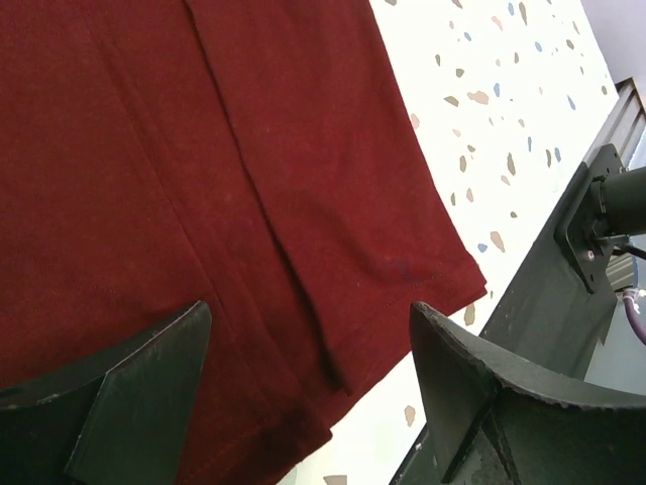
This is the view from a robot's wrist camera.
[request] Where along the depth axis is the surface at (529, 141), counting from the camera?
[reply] roughly 345 mm
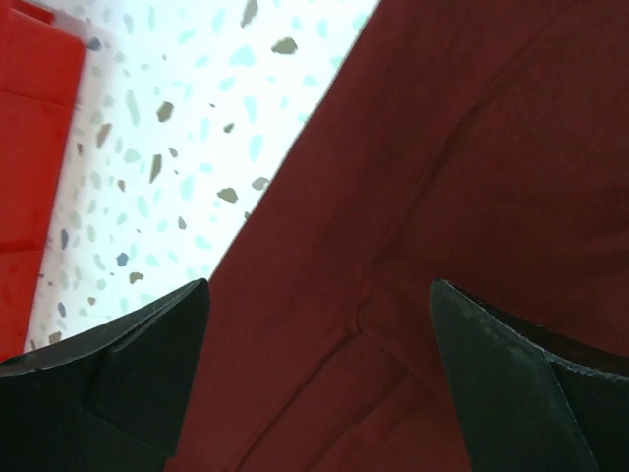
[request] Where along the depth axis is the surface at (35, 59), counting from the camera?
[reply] roughly 307 mm
